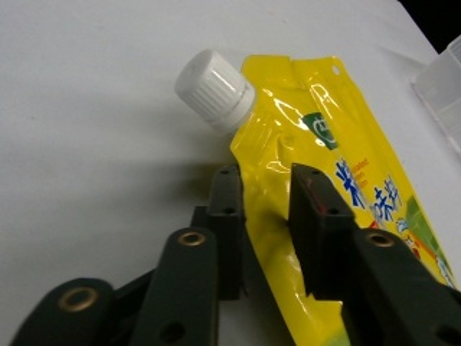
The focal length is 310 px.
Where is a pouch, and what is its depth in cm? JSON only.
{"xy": [333, 166], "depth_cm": 13.1}
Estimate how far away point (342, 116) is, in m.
0.153
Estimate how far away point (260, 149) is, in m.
0.112
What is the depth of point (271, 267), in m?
0.096
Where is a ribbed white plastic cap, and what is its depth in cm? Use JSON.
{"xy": [213, 91], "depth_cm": 9.7}
